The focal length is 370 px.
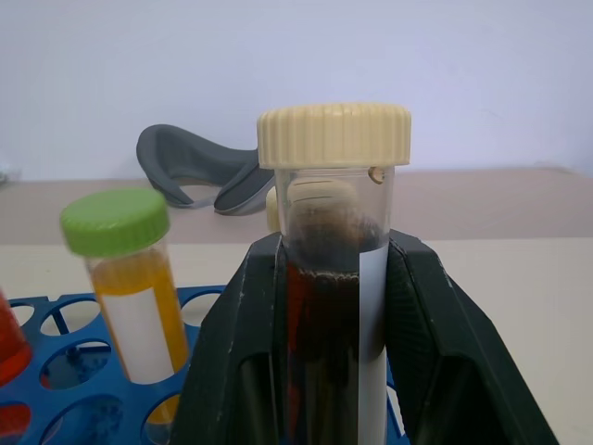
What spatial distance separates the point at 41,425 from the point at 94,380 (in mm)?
21

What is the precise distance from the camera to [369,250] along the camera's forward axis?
0.074 m

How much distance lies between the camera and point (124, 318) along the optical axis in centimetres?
13.0

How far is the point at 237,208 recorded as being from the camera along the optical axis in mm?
402

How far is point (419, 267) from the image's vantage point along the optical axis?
71 millimetres

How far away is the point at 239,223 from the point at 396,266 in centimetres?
31.8

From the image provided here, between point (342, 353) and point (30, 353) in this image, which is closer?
point (342, 353)

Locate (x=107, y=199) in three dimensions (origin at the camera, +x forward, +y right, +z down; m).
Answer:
(0.130, -0.066, -0.008)

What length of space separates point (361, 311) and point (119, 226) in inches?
3.29

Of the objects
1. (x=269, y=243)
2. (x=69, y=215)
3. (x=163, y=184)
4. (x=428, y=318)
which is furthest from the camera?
(x=163, y=184)

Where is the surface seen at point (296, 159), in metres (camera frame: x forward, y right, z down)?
(0.071, 0.001, -0.012)

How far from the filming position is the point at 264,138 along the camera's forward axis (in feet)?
0.249

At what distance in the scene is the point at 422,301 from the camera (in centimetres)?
6.4

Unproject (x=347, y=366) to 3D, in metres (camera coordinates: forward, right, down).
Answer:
(0.078, 0.012, 0.031)

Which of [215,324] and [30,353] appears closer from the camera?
[215,324]

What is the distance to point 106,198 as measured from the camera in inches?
5.14

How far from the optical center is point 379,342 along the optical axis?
8.1cm

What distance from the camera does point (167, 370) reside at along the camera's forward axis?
0.464 feet

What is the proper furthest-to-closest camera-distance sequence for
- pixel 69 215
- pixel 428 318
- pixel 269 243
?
pixel 69 215, pixel 269 243, pixel 428 318

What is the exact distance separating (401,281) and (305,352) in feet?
0.085

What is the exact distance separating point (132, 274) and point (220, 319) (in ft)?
0.250

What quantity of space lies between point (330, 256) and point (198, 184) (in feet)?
1.361

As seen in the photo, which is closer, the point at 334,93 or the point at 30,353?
the point at 30,353
